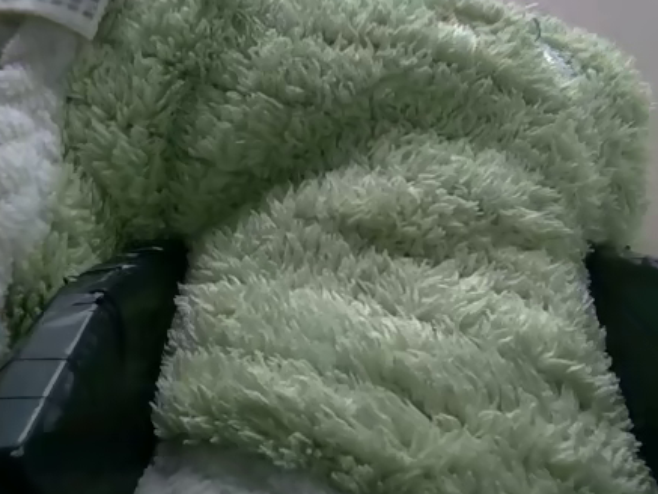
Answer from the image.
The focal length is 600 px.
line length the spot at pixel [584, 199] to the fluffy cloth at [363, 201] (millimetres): 35
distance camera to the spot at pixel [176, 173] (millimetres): 93
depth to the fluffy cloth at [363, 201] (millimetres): 83
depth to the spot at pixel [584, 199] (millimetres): 91
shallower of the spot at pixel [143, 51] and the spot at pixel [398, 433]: spot at pixel [398, 433]
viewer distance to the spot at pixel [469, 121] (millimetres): 88
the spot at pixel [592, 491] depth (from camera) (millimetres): 69
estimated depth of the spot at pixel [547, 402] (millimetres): 72
